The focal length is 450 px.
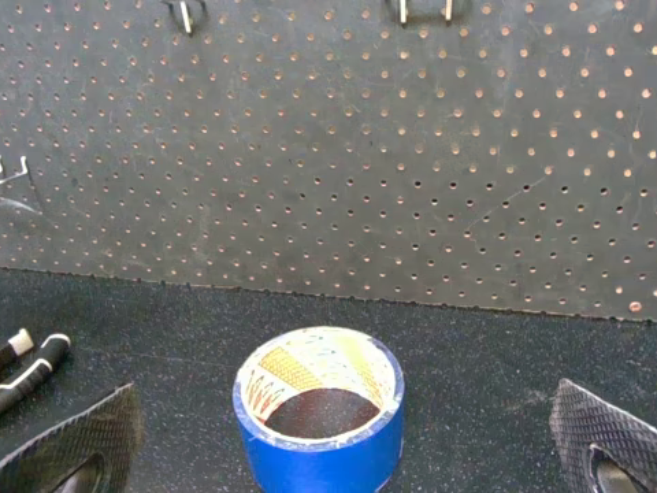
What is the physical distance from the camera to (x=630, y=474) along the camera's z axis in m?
0.07

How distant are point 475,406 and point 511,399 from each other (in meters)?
0.02

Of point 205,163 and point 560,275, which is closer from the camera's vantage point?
point 560,275

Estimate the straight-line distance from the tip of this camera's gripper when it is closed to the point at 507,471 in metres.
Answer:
0.19

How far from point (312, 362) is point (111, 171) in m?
0.25

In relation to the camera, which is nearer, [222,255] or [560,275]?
[560,275]

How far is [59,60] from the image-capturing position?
36.6 cm

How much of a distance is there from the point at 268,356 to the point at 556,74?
0.838 ft

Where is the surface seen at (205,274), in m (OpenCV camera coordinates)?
(-0.112, 0.026, 0.417)

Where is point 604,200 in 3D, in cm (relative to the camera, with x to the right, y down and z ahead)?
(19.5, -3.2, 30.8)

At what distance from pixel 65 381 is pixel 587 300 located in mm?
396

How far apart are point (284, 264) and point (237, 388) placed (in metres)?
0.16

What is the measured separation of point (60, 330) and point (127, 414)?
34.1cm

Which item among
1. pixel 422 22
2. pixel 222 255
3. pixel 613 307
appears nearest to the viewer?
pixel 422 22

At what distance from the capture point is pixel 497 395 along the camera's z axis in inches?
11.29

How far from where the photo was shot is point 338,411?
0.29m

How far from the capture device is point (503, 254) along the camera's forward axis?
34.1cm

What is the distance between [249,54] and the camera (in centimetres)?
32.7

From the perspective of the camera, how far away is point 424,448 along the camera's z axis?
0.26m

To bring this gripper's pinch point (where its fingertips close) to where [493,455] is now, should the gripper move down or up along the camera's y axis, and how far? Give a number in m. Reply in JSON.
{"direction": "down", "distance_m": 0.088}

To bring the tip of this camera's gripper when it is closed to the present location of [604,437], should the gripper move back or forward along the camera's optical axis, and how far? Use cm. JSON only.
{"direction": "back", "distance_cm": 2.1}

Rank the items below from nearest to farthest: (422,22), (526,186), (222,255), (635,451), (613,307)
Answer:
(635,451)
(422,22)
(526,186)
(613,307)
(222,255)

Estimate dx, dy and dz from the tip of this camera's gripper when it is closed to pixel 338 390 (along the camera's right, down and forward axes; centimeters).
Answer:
(0.3, 6.6, 20.1)

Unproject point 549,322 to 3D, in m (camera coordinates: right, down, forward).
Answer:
(0.174, 0.060, 0.344)

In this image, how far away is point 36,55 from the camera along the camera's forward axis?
0.37m

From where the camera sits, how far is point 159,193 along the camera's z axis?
39.3 cm

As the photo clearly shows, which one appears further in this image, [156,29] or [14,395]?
[156,29]
